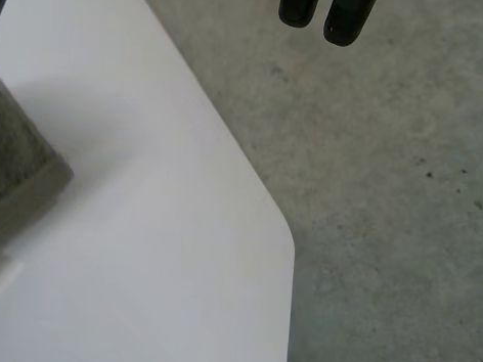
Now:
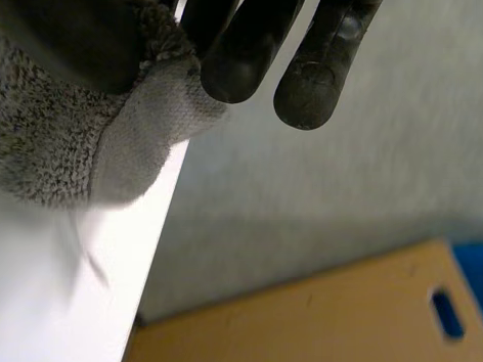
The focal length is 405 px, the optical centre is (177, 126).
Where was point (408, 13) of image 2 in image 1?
out of view
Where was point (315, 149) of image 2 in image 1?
[400, 344]
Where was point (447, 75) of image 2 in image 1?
out of view
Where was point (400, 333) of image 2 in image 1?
out of view
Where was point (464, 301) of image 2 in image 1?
out of view
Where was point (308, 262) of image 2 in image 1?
out of view
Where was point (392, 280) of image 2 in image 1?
out of view
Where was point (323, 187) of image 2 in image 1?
out of view
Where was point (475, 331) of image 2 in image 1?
out of view
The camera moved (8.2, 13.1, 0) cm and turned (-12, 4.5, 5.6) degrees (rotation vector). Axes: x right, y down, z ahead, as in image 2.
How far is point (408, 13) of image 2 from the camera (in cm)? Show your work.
Match in image 1: out of view, so can't triangulate
Depth ≈ 57.7 cm
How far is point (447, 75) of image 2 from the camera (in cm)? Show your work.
Match in image 1: out of view, so can't triangulate
Depth ≈ 61.0 cm
